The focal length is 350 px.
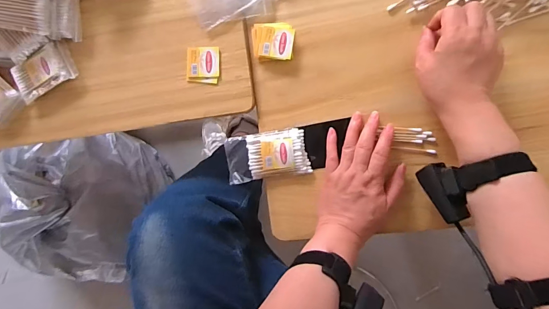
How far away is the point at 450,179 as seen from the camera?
1.238 feet

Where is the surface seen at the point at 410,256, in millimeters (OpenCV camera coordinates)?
(402, 300, 1017)

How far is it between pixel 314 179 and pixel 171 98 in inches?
8.95

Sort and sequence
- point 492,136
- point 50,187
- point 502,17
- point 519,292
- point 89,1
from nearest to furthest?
1. point 519,292
2. point 492,136
3. point 502,17
4. point 89,1
5. point 50,187

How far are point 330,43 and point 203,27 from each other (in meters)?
0.17

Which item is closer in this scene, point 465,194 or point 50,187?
point 465,194

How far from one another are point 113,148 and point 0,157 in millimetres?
261

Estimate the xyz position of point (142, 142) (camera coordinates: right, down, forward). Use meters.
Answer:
(-0.388, -0.035, 1.026)

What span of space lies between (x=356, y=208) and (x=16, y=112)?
0.51m

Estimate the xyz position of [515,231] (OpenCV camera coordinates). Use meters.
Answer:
(0.225, 0.072, 0.321)

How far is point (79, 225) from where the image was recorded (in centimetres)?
84.9

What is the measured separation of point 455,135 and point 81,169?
0.81 meters

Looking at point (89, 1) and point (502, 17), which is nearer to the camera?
point (502, 17)

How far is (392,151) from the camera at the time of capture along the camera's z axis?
44.7cm

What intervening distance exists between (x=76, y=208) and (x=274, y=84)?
2.088ft

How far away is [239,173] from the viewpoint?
0.48 m

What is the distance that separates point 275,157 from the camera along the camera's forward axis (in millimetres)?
462

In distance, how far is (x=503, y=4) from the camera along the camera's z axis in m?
0.40

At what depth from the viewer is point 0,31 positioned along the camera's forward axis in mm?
483

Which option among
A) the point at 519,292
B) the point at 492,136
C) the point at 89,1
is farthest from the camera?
the point at 89,1

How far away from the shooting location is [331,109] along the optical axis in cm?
46.4

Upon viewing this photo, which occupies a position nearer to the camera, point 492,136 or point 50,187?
point 492,136

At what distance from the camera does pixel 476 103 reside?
0.36m
